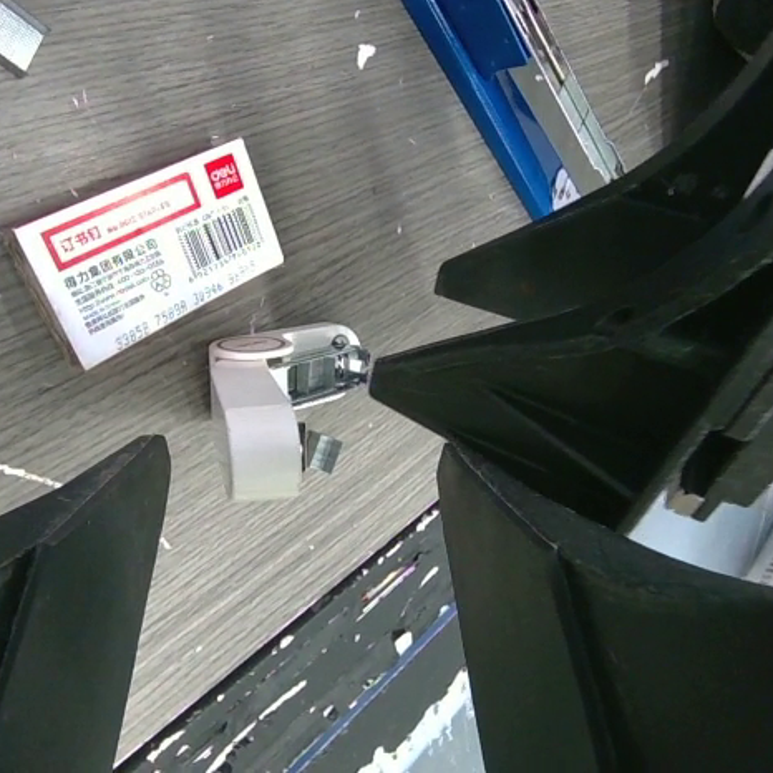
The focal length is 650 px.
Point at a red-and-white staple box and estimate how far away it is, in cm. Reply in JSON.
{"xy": [145, 251], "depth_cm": 16.7}
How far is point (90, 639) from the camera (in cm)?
9.8
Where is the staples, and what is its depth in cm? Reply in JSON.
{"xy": [9, 30], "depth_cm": 15.1}
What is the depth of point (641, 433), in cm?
15.7
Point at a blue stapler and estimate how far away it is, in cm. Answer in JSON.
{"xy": [510, 77], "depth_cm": 25.5}
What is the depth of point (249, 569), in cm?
23.4
